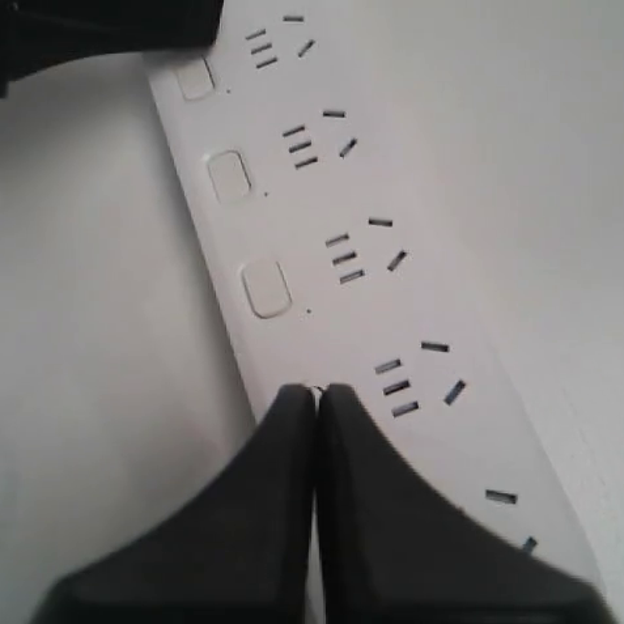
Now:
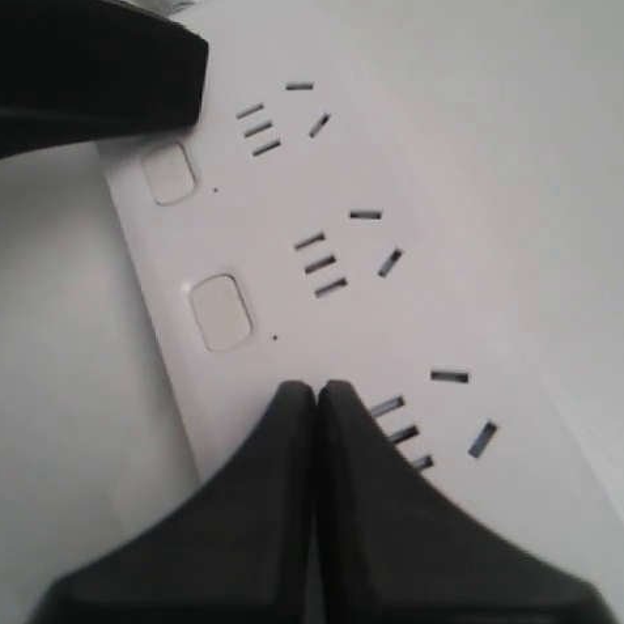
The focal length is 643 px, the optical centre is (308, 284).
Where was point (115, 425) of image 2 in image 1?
[155, 283]
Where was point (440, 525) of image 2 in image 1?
on the gripper
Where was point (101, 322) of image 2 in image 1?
[146, 215]
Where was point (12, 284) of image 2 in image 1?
[82, 187]
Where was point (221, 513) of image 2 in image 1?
on the gripper
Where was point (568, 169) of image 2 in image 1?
[475, 123]
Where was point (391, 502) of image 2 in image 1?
on the gripper
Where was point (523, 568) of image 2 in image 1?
on the gripper
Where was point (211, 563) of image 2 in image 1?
on the gripper
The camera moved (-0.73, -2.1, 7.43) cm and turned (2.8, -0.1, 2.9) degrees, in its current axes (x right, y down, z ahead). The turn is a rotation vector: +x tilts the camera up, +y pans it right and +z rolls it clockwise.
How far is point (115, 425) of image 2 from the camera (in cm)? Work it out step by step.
Match in image 1: (155, 283)
Lens distortion: small
Without the rotation = (155, 283) rotated by (-2.8, 0.1, -2.9) degrees = (157, 322)
Parallax in y = 322 - 425 = -103 px
Pixels from centre = 322 - 284 = 38 px
Depth = (focal length * move down - pixels from centre * move ahead) / parallax = (643 * (-2.1) - 38 * 7.43) / (-103) = (-1350.3 - 282.34) / (-103) = -1632.64 / (-103) = 15.9 cm
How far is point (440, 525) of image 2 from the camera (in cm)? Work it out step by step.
Match in image 1: it moves with the camera, so can't triangulate
Depth: about 7.1 cm
